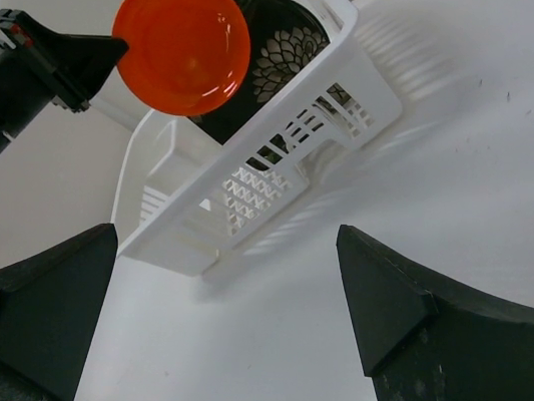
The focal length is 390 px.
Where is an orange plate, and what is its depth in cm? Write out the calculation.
Location: (185, 62)
Opposite edges: (128, 52), (247, 33)
Size in the image = √((247 - 128)² + (52 - 33)²) = 121 px
Actual size ≈ 13.2 cm
Depth = focal length × actual size / size in the image = 390 × 13.2 / 121 = 42.5 cm
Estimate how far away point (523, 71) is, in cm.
35.9
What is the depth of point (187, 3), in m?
0.412
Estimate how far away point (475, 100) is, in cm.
38.2
